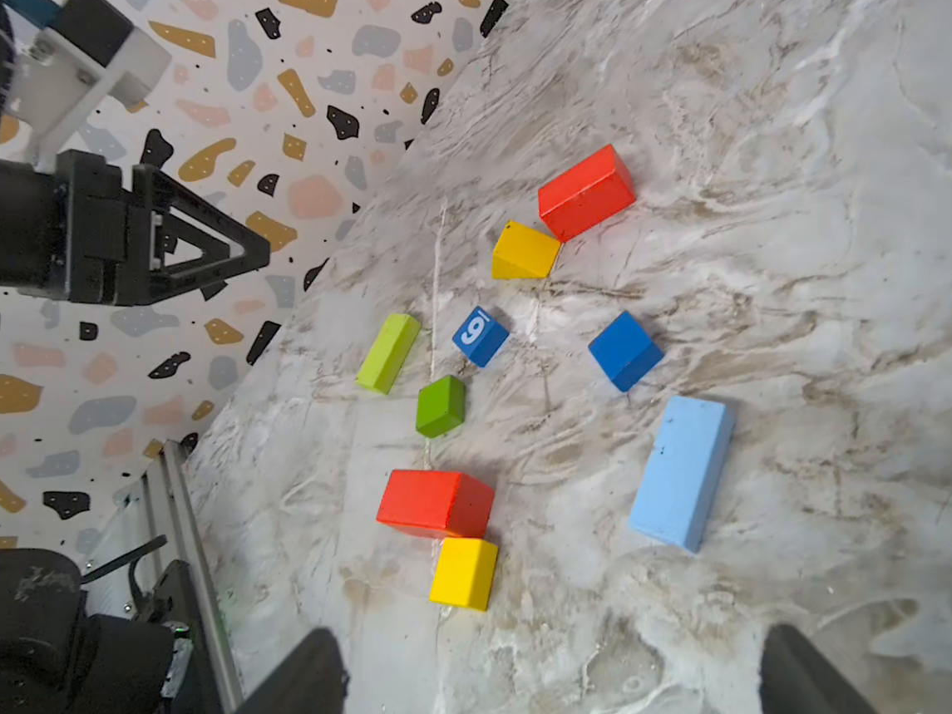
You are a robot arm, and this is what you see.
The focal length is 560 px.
Q1. Would taping a card over the right half of the image leave the light blue block @ (x=694, y=433) mostly uncovered?
A1. no

Q2. A robot must reject the incorrect claim about distance to the camera. Which does it reject: the red block @ (x=589, y=194) is nearer or the light blue block @ (x=694, y=433) is nearer?
A2. the red block is nearer

Q3. As the camera sees it, on which side, right or left, is the small yellow cube @ (x=461, y=585) free to be touched without a sideways swipe also catching the light blue block @ (x=694, y=433)?
A3. left

Q4. With image rows numbered from the top starting at zero, is the row number of the small yellow cube @ (x=461, y=585) smaller than that of the red block @ (x=589, y=194)?
A4. no

Q5. If only the small yellow cube @ (x=461, y=585) can be moved, which way, right or left, should it go in the camera image to line up with the gripper?
A5. right

Q6. In a depth map coloured red for near and blue for far, would the red block @ (x=589, y=194) be redder than the light blue block @ (x=694, y=433)?
A6. no

